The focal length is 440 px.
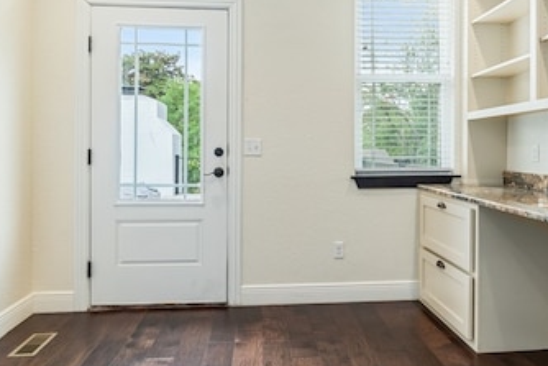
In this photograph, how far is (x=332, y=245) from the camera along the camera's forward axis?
3201mm

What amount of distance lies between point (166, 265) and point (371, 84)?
196 centimetres

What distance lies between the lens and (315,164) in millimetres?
3173

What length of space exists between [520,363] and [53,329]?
8.91 ft

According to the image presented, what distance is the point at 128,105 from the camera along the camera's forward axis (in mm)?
3155

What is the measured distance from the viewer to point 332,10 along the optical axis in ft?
10.1

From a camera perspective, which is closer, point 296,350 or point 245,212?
point 296,350

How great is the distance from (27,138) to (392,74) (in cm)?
256

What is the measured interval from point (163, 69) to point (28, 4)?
0.94 metres

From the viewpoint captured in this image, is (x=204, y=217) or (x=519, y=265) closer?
(x=519, y=265)

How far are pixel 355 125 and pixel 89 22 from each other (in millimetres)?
1973

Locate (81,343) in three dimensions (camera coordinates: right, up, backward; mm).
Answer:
(-1074, -903, -2704)

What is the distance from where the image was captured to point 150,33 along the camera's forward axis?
3113mm

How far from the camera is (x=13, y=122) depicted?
292 centimetres

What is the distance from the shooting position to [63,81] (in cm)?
313

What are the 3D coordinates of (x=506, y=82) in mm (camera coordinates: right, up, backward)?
(1711, 737, -3048)

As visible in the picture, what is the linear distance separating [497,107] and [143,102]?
2.44m

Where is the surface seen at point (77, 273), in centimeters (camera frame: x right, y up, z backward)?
(-131, -60, -321)

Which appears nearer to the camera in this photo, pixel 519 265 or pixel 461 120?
pixel 519 265

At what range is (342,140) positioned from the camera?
3168 mm

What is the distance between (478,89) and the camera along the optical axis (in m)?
3.06
